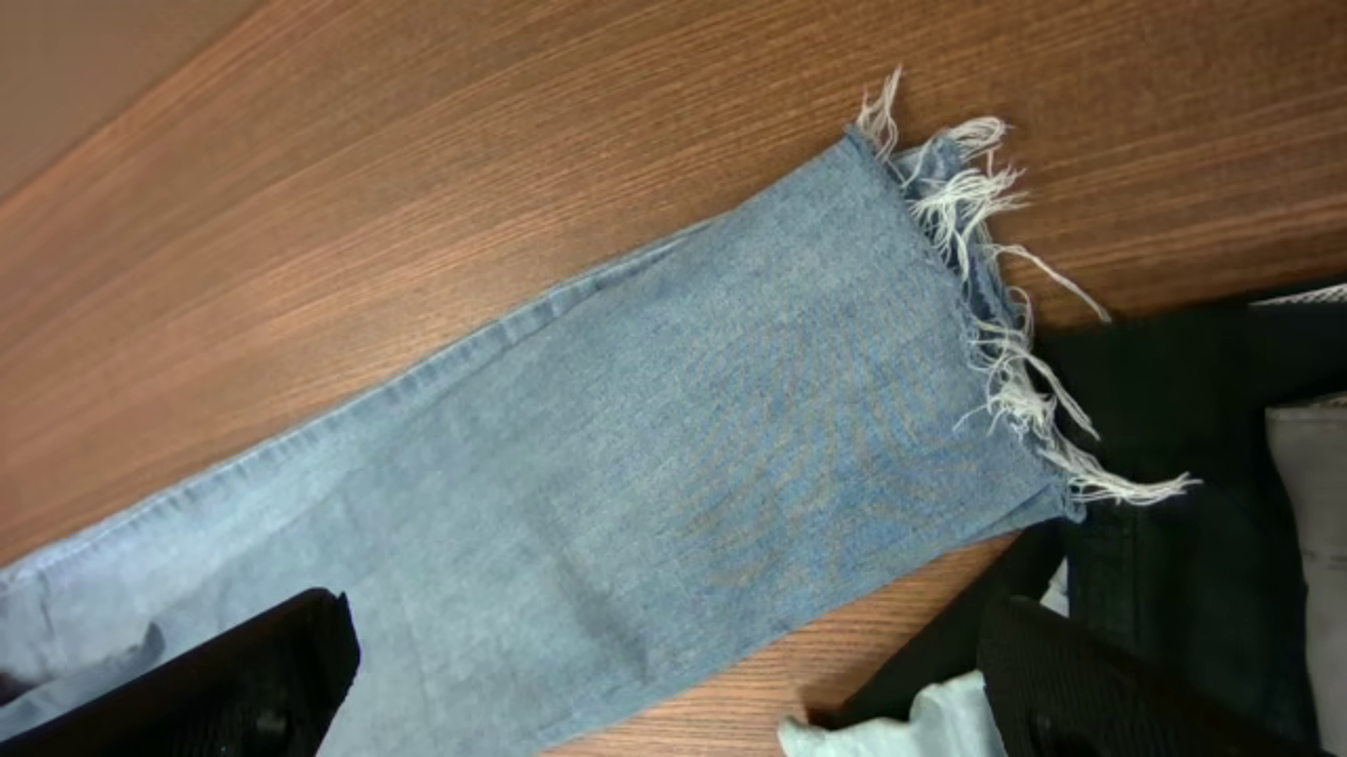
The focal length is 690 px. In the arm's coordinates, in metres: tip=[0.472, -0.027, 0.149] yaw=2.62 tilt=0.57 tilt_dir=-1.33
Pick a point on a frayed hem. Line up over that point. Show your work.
Frayed hem: pixel (952, 213)
Going straight down, the gripper lands at: (850, 464)
Gap right in the image ≈ 0.032 m
Gap up in the image ≈ 0.084 m
Image right, in the arm's axes = (cos(yaw), sin(yaw)) = (cos(2.62), sin(2.62)) = (-0.867, 0.498)
Image up, in the arm's axes = (-sin(yaw), cos(yaw)) = (-0.498, -0.867)
Move = gap right * image right + gap up * image up = 0.032 * (-0.867, 0.498) + 0.084 * (-0.498, -0.867) = (-0.070, -0.057) m
Target = tip + move = (0.472, -0.027) + (-0.070, -0.057) = (0.402, -0.084) m
Distance to move = sqrt((-0.070)^2 + (-0.057)^2) = 0.090 m
Lined up already (within 0.02 m)? 0.090 >= 0.02, so no
